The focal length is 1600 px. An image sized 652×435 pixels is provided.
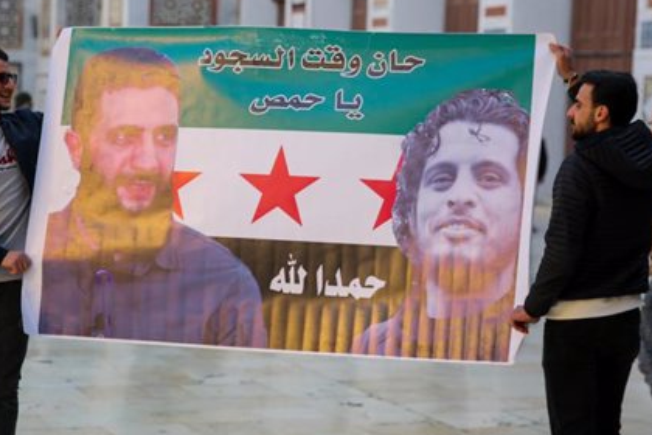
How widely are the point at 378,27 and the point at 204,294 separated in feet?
50.7

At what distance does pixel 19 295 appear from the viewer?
5.05 metres

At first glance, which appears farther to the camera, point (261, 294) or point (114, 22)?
point (114, 22)

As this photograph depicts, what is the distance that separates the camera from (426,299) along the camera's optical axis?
4.86 metres

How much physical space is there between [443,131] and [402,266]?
0.43m

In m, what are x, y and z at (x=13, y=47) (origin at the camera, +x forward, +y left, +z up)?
(30.89, 6.02, 3.27)

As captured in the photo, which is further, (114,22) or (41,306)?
(114,22)

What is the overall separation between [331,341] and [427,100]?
79 cm

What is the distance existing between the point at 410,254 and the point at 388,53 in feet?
2.04

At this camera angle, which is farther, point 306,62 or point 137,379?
point 137,379

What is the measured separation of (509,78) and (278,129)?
73 cm

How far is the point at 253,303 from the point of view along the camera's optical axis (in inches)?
195

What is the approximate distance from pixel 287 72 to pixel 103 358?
11.9 feet

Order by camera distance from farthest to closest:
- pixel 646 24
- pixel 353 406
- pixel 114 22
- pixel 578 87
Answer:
pixel 114 22
pixel 646 24
pixel 353 406
pixel 578 87

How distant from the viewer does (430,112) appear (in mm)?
4893

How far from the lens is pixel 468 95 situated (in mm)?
4862

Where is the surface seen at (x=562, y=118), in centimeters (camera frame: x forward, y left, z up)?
(1738, -257, 107)

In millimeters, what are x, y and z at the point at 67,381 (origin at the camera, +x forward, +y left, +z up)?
(7527, 1215, -770)

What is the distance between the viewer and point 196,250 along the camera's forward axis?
5.00 meters

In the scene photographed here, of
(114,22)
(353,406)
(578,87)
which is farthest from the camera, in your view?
(114,22)

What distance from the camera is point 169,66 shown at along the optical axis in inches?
200

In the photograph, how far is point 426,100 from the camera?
4.90 meters

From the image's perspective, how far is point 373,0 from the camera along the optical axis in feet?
66.3
